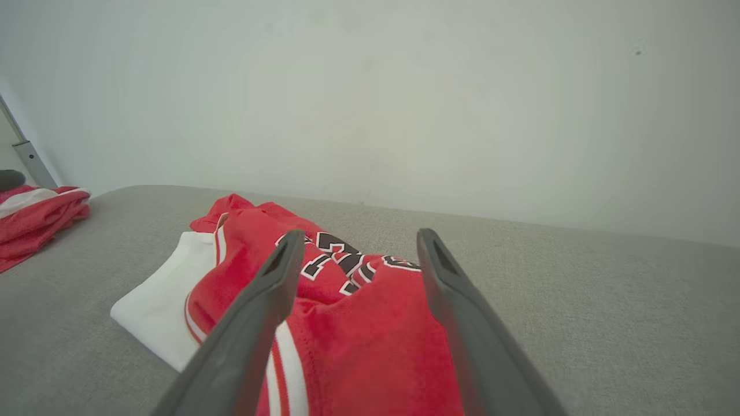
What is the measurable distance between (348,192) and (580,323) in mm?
456

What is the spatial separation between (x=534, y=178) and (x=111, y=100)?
93.9 centimetres

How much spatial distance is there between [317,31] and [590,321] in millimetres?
524

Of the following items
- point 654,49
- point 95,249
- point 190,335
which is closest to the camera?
point 190,335

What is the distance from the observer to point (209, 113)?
1.958ft

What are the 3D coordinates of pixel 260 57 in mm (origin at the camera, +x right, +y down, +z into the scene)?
(-198, -272, 512)

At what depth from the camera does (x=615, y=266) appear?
0.877 ft

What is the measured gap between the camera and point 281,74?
1.698ft

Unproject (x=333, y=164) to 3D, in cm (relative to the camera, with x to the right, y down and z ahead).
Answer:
(-7.2, -8.5, 57.8)

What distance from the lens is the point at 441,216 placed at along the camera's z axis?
0.370 meters

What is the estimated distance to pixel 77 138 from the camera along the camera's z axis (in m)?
0.749

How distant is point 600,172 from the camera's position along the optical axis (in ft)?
1.485

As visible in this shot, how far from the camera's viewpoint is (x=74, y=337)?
21.5 centimetres

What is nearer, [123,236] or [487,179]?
[123,236]

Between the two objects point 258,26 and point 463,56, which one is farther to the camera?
point 258,26

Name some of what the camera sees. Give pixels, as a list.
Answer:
- red cloth (370, 323)

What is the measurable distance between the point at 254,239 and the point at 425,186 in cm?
38.2

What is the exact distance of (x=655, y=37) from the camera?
0.358 meters
